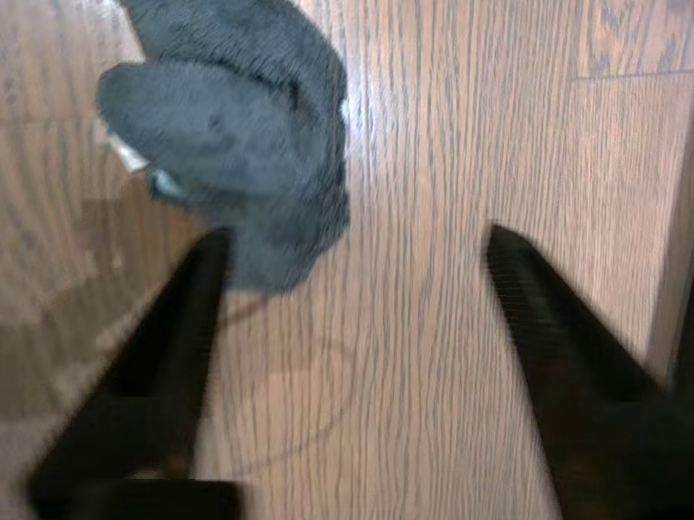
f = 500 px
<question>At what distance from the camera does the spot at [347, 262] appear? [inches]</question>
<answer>Depth: 11.6 in.</answer>
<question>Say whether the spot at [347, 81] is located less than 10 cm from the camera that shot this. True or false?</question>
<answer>False</answer>
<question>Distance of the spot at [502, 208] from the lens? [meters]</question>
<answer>I'd estimate 0.316 m.</answer>
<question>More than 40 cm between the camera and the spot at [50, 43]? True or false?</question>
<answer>False</answer>
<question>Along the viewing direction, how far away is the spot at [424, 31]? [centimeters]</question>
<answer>27.0 cm from the camera.</answer>
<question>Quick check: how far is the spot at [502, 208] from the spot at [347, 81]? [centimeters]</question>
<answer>They're about 12.5 cm apart.</answer>
